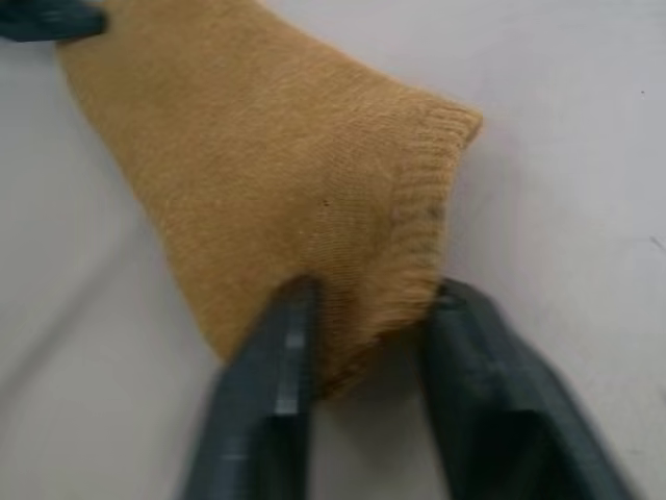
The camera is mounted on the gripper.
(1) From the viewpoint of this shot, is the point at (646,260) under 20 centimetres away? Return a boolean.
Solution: true
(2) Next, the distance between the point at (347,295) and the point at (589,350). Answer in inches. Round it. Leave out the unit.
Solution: 2
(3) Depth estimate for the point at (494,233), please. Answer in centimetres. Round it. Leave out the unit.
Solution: 10
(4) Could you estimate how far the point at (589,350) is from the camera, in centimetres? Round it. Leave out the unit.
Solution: 9
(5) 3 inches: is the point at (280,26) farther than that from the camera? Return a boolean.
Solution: true
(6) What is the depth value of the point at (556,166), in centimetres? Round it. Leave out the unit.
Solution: 11
